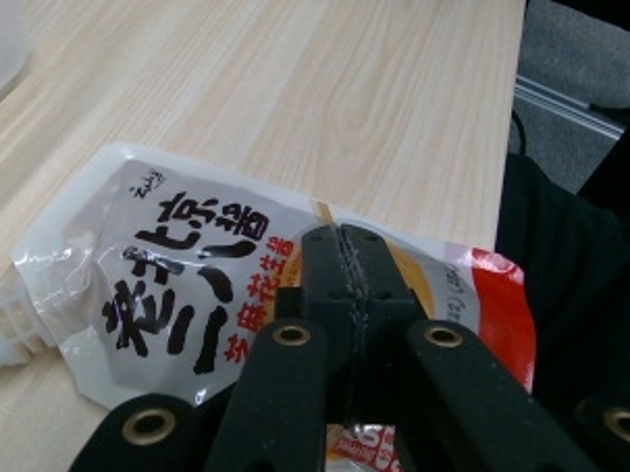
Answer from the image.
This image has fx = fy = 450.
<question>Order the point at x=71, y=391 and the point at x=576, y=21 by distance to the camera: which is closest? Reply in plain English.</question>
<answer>The point at x=71, y=391, by the look of it.</answer>
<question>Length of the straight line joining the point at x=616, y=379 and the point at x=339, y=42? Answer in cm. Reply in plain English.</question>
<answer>Close to 22 centimeters.</answer>
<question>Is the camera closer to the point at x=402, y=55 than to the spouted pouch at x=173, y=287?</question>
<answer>No</answer>
